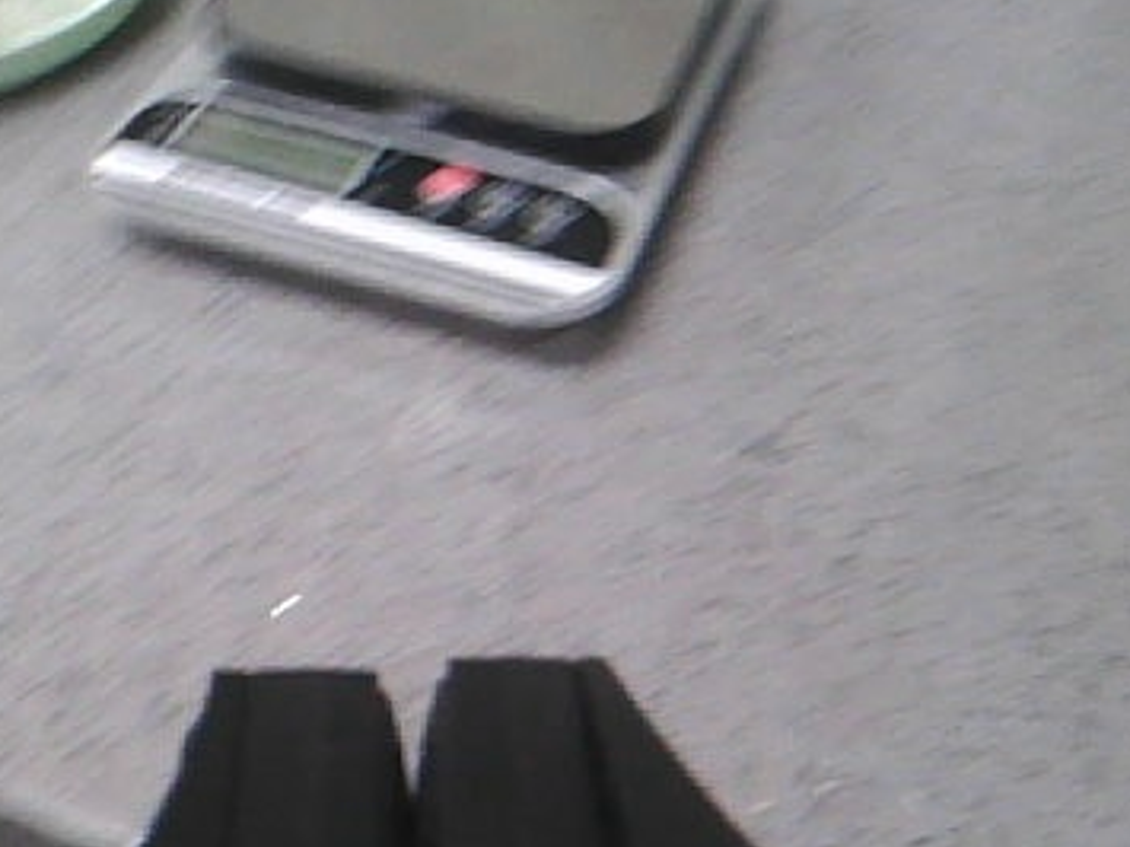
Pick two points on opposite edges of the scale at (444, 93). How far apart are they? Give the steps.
Actual size ≈ 14.3 cm
Opposite edges: (213, 1), (702, 133)
Apparent size = √((702 − 213)² + (133 − 1)²) = 507 px
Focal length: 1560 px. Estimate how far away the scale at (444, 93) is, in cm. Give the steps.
Depth = focal length × actual size ÷ apparent size = 1560 × 14.3 ÷ 507 = 44.0 cm
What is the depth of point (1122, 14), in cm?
52.2
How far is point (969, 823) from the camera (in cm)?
30.4
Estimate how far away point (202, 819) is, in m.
0.095
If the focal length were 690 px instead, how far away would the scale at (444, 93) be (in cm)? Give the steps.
Depth = focal length × actual size ÷ apparent size = 690 × 14.3 ÷ 507 = 19.5 cm
